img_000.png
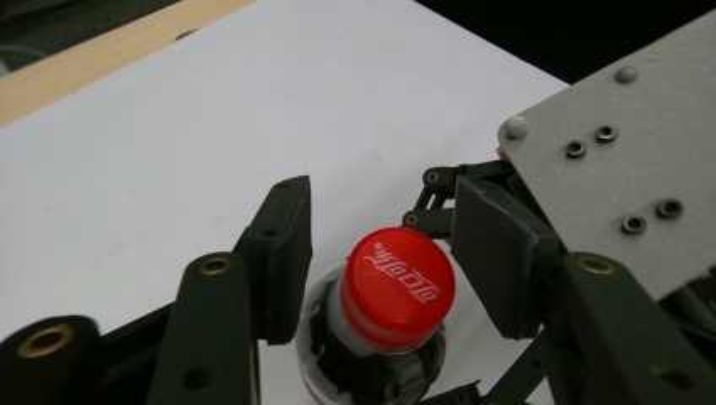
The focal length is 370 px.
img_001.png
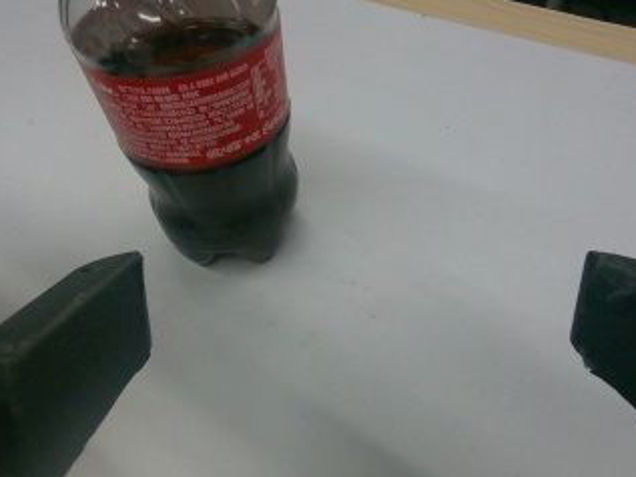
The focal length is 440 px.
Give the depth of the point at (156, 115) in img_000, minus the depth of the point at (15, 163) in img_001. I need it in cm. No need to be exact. 11 cm
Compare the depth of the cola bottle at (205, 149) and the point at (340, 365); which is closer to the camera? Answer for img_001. The cola bottle at (205, 149)
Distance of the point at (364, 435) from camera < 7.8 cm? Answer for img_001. No
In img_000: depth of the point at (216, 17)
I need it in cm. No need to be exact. 44 cm
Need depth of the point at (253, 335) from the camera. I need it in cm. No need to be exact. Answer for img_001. 17 cm
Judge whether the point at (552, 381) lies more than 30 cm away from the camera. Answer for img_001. No
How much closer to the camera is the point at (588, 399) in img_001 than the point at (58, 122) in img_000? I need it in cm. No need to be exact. 18 cm
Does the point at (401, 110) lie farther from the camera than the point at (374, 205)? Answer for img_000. Yes
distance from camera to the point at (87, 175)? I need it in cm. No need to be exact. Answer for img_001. 23 cm
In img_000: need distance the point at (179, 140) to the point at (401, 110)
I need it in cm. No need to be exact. 22 cm
